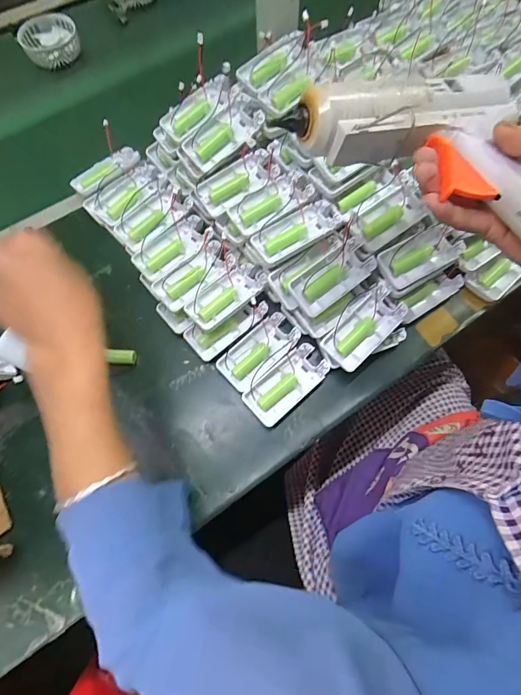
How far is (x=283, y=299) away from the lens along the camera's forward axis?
0.395 meters

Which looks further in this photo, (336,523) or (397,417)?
(397,417)

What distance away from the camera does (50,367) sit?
10.08 inches

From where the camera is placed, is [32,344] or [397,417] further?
[397,417]

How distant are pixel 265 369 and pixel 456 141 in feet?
0.846

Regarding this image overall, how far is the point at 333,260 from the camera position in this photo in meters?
0.388

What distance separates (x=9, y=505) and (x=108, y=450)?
0.199m

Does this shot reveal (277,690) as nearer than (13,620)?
Yes

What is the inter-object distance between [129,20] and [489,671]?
0.918m

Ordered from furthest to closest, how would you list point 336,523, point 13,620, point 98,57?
point 98,57 → point 336,523 → point 13,620

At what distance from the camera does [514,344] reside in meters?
1.126

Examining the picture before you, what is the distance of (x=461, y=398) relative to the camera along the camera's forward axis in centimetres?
58.4

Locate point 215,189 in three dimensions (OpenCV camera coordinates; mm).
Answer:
(-50, -179, 419)

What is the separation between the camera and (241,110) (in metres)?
0.422

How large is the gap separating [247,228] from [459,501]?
32.4cm

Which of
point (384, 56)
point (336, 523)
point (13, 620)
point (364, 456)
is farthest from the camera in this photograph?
point (364, 456)

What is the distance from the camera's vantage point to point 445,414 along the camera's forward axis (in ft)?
1.853

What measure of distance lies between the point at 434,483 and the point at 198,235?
353 millimetres

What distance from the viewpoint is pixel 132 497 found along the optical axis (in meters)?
0.276

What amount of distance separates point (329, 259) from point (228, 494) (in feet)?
0.864

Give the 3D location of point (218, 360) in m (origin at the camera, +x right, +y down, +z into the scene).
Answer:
(-0.046, 0.014, 0.405)

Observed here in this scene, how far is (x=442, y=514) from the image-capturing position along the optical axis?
0.224 m

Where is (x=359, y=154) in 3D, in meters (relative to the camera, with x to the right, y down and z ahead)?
(0.065, -0.126, 0.243)
